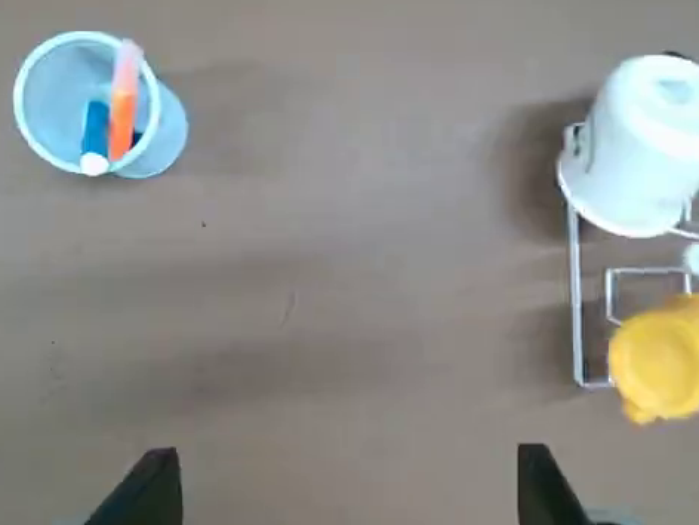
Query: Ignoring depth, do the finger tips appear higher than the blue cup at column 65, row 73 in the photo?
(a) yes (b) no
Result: (b)
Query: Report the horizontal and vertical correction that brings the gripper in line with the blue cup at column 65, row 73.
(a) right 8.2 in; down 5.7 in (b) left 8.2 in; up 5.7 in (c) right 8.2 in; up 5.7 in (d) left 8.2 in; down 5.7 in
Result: (b)
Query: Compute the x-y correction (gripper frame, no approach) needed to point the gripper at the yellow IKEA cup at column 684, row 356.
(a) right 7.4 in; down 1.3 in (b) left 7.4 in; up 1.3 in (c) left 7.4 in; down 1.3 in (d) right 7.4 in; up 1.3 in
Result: (a)
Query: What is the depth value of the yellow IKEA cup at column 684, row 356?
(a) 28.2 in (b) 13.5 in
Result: (b)
